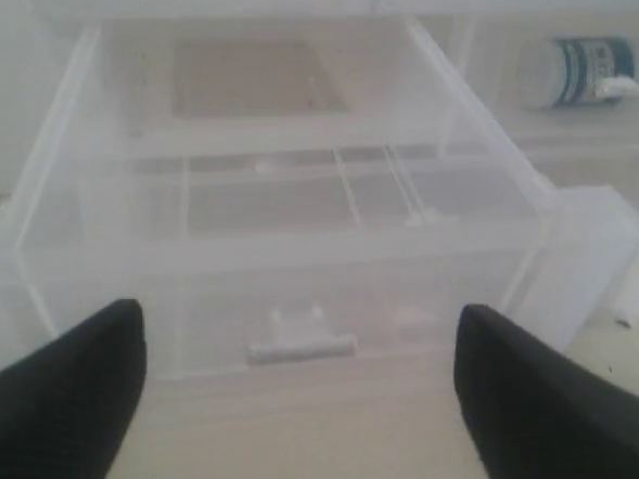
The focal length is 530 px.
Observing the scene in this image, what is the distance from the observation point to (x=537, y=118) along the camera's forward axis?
302 millimetres

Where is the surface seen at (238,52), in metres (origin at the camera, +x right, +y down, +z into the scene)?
(-0.035, -0.081, 0.229)

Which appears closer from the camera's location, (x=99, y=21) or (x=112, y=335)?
(x=112, y=335)

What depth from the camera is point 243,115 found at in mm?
248

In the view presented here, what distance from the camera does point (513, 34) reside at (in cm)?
26.4

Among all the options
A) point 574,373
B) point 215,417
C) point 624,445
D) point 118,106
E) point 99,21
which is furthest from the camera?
point 215,417

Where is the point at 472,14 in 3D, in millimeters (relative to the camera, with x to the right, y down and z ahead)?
(68, -100, 236)

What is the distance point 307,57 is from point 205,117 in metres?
0.055

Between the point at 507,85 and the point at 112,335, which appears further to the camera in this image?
the point at 507,85

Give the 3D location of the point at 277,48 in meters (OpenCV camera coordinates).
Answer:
(-0.018, -0.083, 0.229)

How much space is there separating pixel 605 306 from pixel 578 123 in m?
0.134

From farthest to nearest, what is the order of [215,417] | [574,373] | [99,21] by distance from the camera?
[215,417]
[99,21]
[574,373]

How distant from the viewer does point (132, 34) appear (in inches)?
8.66

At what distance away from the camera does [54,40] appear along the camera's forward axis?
8.57 inches

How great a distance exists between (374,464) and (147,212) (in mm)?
178

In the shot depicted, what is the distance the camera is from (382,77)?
0.809ft

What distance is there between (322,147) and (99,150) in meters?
0.107

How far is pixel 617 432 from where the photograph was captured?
0.066 m

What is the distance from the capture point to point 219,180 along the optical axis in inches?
10.50

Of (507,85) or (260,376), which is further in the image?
(260,376)

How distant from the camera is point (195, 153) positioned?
0.256m

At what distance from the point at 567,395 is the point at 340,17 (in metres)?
0.185

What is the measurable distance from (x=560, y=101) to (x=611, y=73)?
28mm
